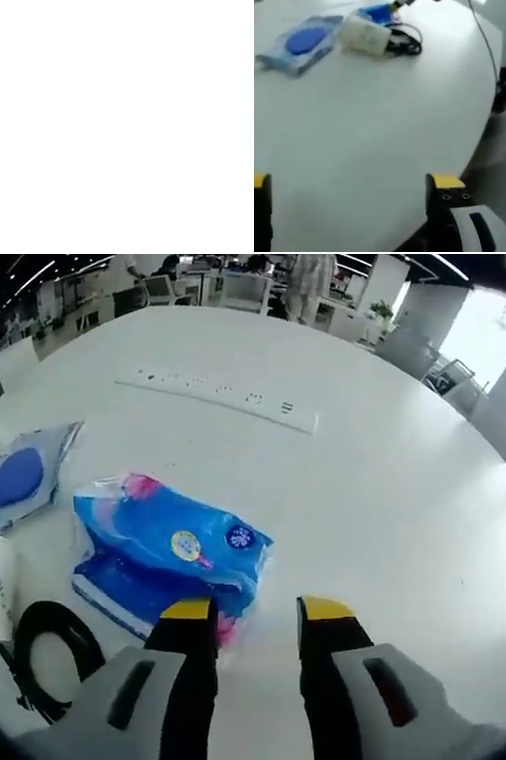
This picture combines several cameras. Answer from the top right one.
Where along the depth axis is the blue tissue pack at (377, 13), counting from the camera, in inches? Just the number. 13.2
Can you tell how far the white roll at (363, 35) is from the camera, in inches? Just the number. 8.9
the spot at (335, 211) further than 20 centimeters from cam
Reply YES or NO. NO.
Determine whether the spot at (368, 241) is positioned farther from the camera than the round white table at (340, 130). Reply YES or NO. NO.
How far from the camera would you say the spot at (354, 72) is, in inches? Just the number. 9.2
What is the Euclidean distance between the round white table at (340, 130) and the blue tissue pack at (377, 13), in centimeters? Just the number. 34.6
